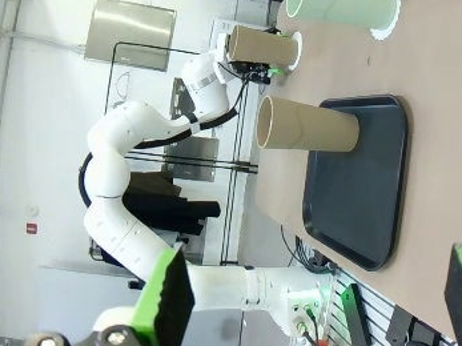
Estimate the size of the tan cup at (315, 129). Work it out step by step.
Actual span ≈ 17.0 cm
Edges: (258, 120), (358, 137)
Span in the image = sqrt((358 - 258)^2 + (137 - 120)^2) = 101 px
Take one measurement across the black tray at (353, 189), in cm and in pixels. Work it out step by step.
Actual span ≈ 26.7 cm
Edges: (345, 256), (364, 97)
Span in the image = sqrt((364 - 345)^2 + (256 - 97)^2) = 160 px
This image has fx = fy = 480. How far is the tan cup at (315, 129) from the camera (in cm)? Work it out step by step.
Depth = focal length * actual span / span in the image = 480 * 17.0 / 101 = 80.8 cm
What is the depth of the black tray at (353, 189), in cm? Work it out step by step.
Depth = focal length * actual span / span in the image = 480 * 26.7 / 160 = 80.1 cm
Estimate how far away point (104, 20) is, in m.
4.303
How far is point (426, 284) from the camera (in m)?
0.570
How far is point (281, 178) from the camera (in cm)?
115.3
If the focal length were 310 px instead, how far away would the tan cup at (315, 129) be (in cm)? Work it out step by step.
Depth = focal length * actual span / span in the image = 310 * 17.0 / 101 = 52.2 cm
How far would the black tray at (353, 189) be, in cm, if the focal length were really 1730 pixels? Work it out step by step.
Depth = focal length * actual span / span in the image = 1730 * 26.7 / 160 = 288.7 cm
